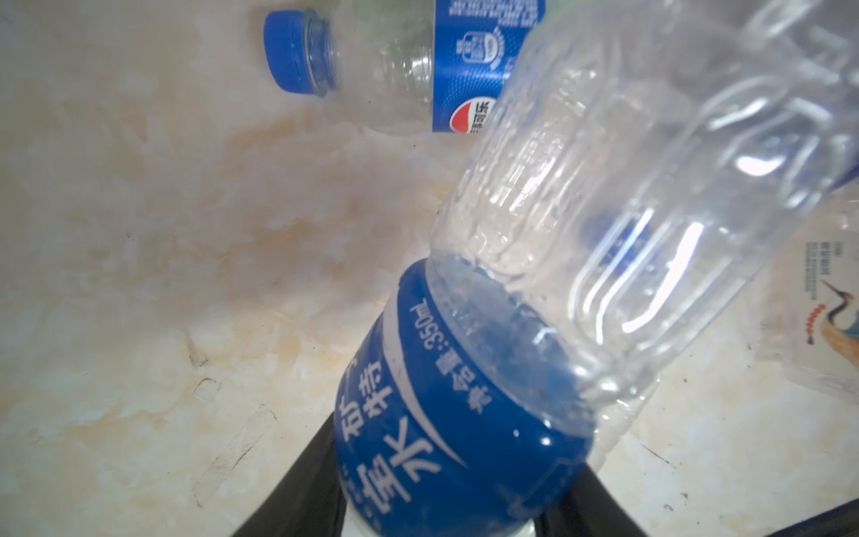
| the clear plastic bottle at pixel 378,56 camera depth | 123 mm |
